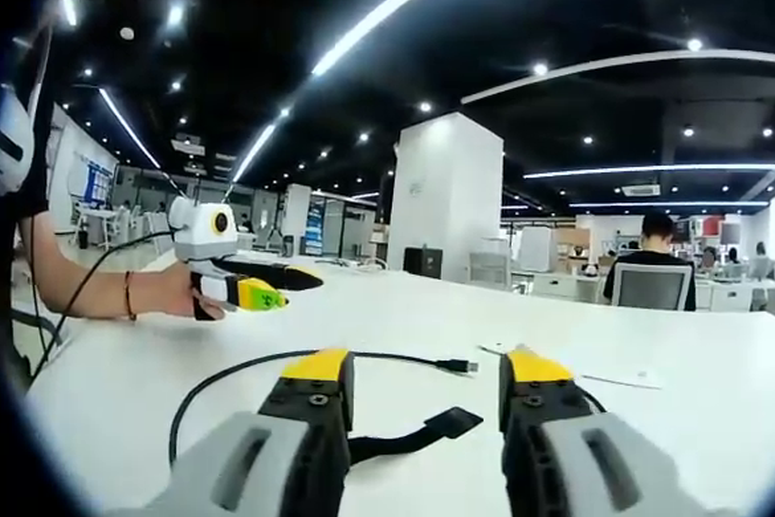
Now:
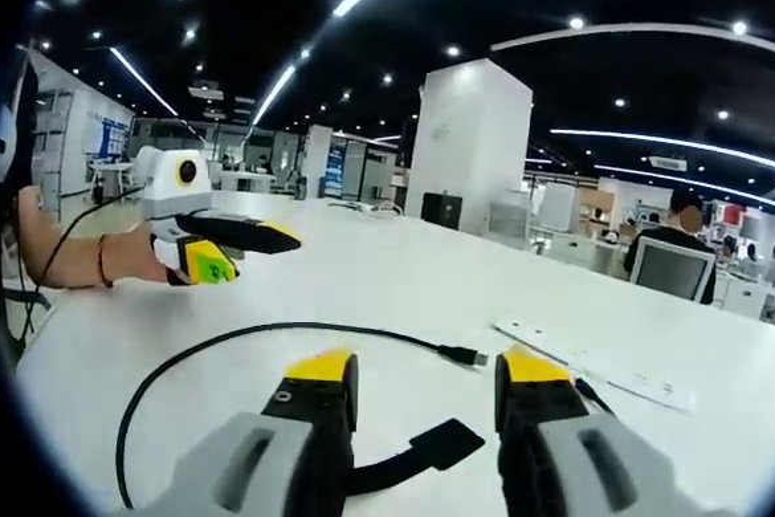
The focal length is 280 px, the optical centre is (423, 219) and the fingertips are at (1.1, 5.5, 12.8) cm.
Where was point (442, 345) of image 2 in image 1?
[439, 360]
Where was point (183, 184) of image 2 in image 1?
[217, 233]
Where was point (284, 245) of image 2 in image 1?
[309, 284]
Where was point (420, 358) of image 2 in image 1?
[419, 372]
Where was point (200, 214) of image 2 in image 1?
[230, 258]
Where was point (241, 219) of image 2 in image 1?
[269, 263]
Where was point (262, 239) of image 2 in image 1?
[291, 279]
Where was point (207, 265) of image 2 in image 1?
[260, 296]
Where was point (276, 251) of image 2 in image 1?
[302, 288]
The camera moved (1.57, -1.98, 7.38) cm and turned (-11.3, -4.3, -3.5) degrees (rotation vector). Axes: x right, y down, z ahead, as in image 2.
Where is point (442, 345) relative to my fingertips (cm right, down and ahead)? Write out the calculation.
Match in image 1: (439, 360)
Lens distortion: too large to triangulate
Depth by eye ≈ 26.8 cm
Right of the camera ≈ 2.0 cm
Down from the camera ≈ 13.0 cm
From the fingertips = (right, down, depth) − fingertips = (2.0, 13.0, 26.8) − (1.1, 5.5, 12.8) = (0.9, 7.5, 14.0) cm
Between the fingers? no
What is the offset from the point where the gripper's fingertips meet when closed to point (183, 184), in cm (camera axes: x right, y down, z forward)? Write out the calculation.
Match in image 1: (217, 233)
Lens distortion: too large to triangulate
Depth by eye ≈ 19.6 cm
Right of the camera ≈ -23.4 cm
Down from the camera ≈ -3.4 cm
From the fingertips = (right, down, depth) − fingertips = (-23.4, -3.4, 19.6) − (1.1, 5.5, 12.8) = (-24.5, -8.9, 6.8) cm
Between the fingers? no
